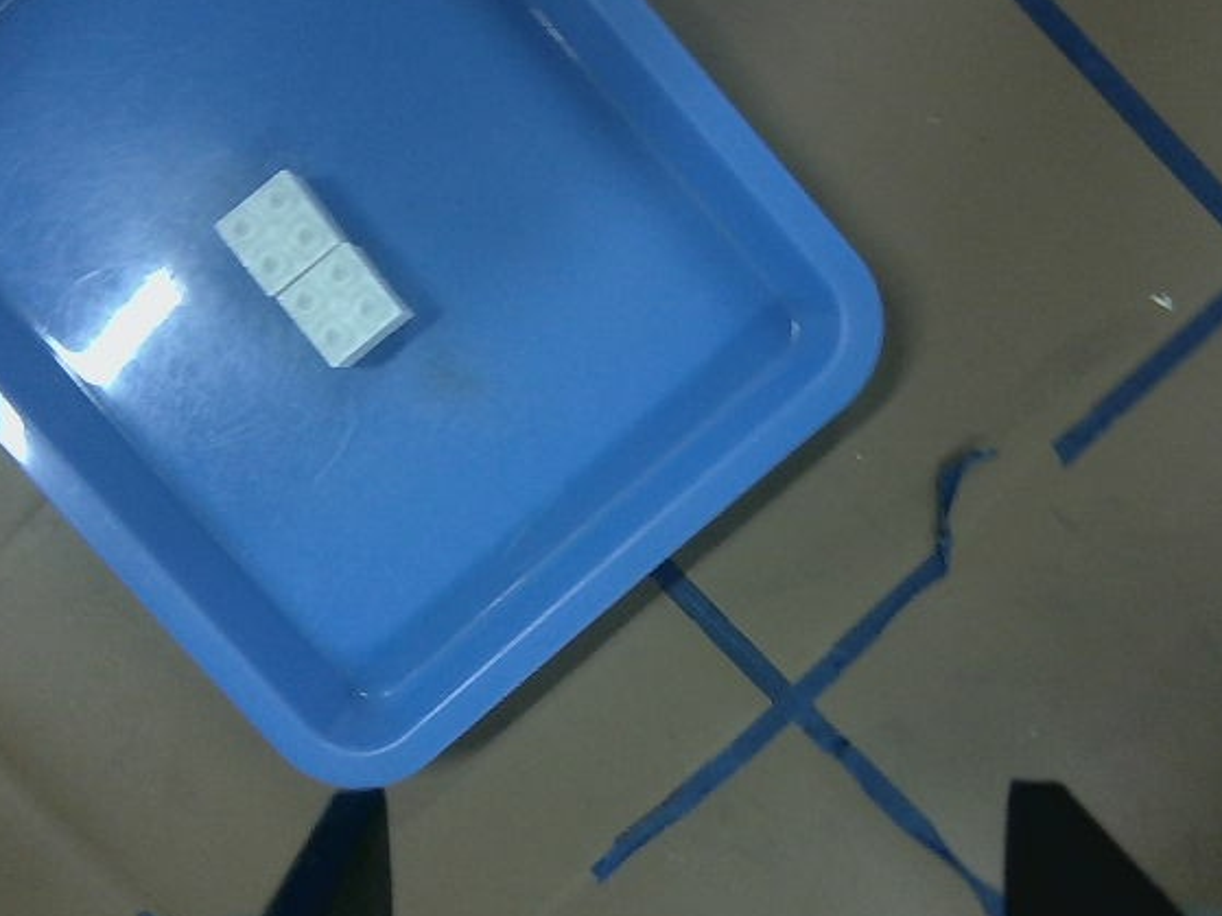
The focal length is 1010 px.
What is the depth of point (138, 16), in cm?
37.0
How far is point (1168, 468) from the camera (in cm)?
37.4
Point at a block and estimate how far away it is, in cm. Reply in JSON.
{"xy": [342, 304], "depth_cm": 35.6}
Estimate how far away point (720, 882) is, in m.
0.39
